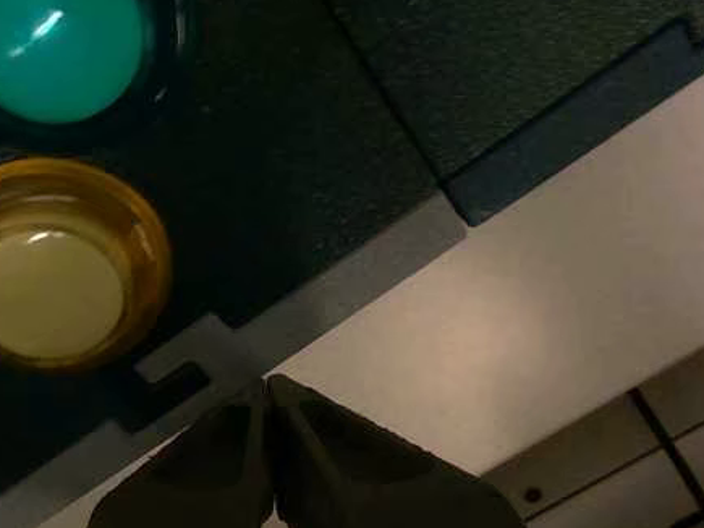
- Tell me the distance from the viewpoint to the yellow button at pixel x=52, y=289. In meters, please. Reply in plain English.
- From the viewpoint of this photo, the yellow button at pixel x=52, y=289 is 0.085 m away.
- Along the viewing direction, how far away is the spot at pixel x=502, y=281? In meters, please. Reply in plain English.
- The estimated depth of the spot at pixel x=502, y=281 from the camera is 0.234 m.
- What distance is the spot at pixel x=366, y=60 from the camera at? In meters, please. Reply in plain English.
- From the lens, the spot at pixel x=366, y=60 is about 0.090 m away.
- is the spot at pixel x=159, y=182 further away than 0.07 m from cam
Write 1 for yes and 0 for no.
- 1
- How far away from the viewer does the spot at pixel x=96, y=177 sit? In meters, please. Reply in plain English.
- The distance from the camera to the spot at pixel x=96, y=177 is 0.087 m.
